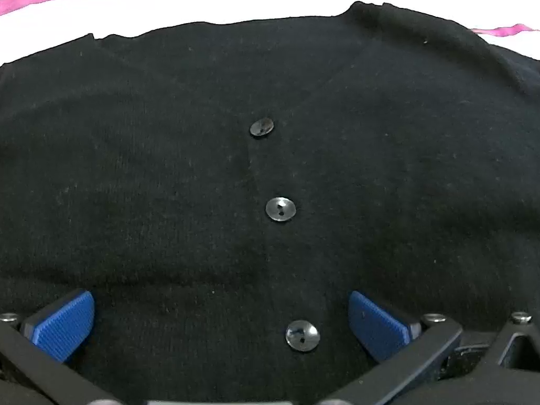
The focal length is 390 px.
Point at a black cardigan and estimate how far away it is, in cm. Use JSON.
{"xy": [169, 167], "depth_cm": 17.7}
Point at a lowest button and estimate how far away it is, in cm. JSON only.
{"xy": [301, 335], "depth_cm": 12.0}
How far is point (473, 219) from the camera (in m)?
0.140
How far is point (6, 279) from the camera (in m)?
0.134
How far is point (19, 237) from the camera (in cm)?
14.8
